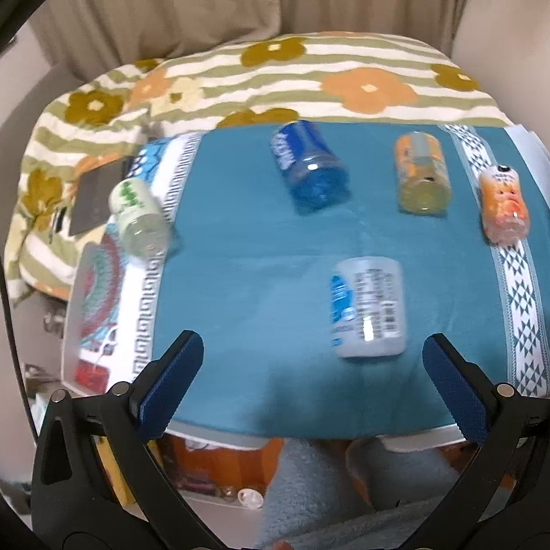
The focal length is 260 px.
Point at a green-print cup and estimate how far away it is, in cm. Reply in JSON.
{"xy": [138, 216], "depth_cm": 23.8}
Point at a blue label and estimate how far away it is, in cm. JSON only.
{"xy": [341, 299], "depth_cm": 20.7}
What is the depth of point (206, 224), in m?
0.29
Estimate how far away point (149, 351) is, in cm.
23.7
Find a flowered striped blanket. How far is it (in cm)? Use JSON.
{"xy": [274, 81], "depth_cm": 64.2}
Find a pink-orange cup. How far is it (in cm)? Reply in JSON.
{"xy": [504, 203], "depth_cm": 22.8}
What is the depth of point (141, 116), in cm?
65.4
